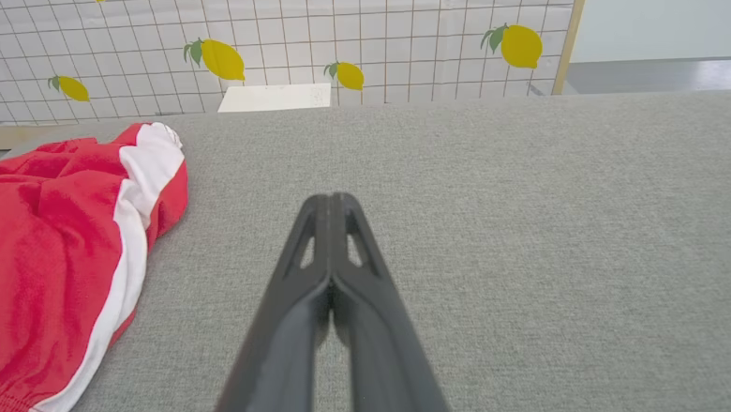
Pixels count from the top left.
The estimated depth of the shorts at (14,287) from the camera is 20.6 cm.
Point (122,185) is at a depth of 26.7 cm.
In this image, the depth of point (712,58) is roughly 113.5 cm.
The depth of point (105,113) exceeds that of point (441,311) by 67.8 cm.
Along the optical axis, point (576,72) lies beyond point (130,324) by 89.5 cm.
